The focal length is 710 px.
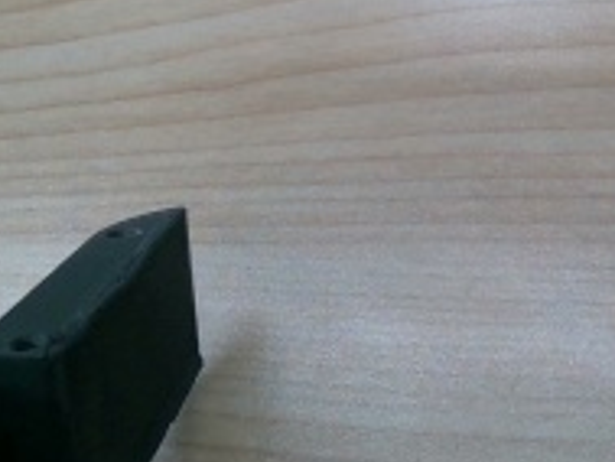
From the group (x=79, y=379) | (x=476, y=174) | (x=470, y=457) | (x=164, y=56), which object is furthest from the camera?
(x=164, y=56)

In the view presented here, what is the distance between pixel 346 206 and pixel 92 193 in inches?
1.75

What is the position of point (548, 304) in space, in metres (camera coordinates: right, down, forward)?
(0.037, 0.011, 0.104)

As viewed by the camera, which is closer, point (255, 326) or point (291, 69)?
point (255, 326)

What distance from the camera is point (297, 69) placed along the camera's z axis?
0.13 meters

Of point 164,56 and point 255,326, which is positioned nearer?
point 255,326

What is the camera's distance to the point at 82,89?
0.14 meters

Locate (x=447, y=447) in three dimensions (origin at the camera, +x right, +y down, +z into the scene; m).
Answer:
(0.020, 0.030, 0.097)

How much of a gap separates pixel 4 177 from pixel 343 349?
0.228 ft

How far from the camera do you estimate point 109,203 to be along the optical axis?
0.13 meters

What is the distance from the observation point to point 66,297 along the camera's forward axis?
7.2 centimetres

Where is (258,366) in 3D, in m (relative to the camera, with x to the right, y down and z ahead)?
(-0.007, 0.020, 0.108)

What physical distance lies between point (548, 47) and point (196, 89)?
0.217 feet

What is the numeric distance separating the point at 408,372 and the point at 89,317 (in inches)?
1.98

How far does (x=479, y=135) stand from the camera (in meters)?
0.12

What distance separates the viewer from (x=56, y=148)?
0.439 feet

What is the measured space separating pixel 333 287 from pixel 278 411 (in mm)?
20

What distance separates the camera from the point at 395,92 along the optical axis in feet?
0.42

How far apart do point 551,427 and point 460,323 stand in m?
0.02

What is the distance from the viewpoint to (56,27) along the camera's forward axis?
14.9 centimetres

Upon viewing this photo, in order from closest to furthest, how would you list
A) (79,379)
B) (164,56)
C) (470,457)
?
(79,379) → (470,457) → (164,56)

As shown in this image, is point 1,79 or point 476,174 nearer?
point 476,174

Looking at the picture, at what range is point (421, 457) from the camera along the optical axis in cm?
9.7
